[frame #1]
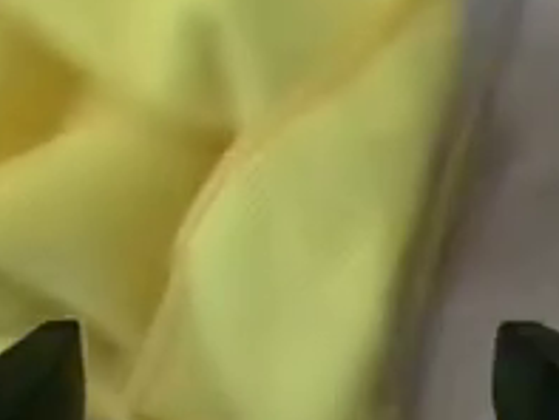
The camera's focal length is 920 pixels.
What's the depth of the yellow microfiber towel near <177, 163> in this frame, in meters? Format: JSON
{"result_m": 0.231}
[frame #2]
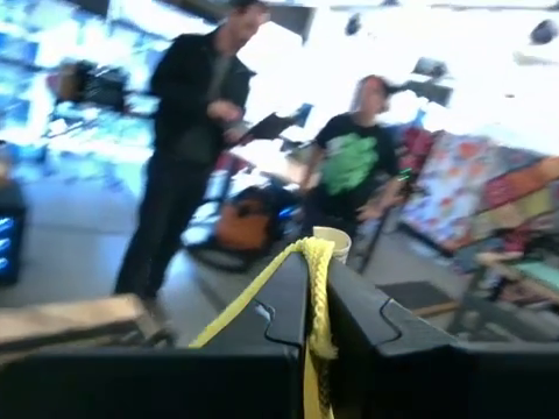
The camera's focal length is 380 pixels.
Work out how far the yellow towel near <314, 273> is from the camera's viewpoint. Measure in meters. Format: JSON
{"result_m": 0.092}
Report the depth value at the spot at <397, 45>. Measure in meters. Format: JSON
{"result_m": 4.740}
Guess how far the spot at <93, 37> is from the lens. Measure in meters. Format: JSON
{"result_m": 3.955}
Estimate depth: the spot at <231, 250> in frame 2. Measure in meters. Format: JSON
{"result_m": 3.409}
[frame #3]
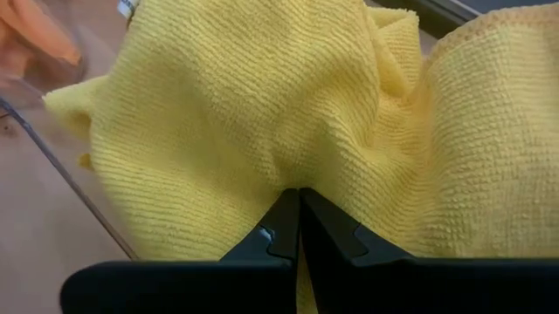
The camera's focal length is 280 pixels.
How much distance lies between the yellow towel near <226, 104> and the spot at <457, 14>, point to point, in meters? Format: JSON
{"result_m": 0.211}
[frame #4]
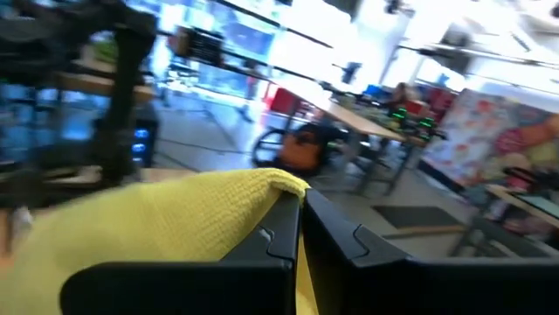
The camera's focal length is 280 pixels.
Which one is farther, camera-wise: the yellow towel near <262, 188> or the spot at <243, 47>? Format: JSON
{"result": "spot at <243, 47>"}
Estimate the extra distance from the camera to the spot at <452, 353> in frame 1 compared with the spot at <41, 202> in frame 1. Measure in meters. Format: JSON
{"result_m": 0.076}
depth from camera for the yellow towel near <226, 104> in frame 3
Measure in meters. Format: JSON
{"result_m": 0.093}
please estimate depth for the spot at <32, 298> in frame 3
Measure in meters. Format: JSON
{"result_m": 0.161}
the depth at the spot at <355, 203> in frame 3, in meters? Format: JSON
{"result_m": 0.093}
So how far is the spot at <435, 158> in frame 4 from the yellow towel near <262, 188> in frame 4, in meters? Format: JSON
{"result_m": 5.184}
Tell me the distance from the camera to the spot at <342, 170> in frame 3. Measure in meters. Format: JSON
{"result_m": 0.095}
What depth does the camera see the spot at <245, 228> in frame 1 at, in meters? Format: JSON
{"result_m": 0.201}
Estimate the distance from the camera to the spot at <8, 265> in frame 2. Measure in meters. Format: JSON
{"result_m": 2.093}
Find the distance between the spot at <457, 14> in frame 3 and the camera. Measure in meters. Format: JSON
{"result_m": 0.211}
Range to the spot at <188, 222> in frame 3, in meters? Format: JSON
{"result_m": 0.093}
